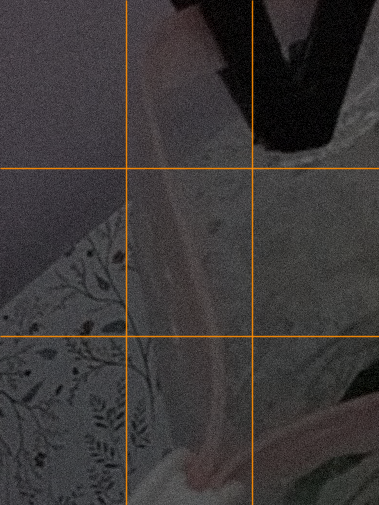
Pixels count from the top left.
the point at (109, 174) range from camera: 699mm
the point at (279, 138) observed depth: 150mm
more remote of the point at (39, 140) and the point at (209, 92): The point at (39, 140)
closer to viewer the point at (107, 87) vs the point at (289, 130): The point at (289, 130)
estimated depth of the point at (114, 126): 664mm
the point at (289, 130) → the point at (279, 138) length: 3mm
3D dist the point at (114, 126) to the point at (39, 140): 77mm
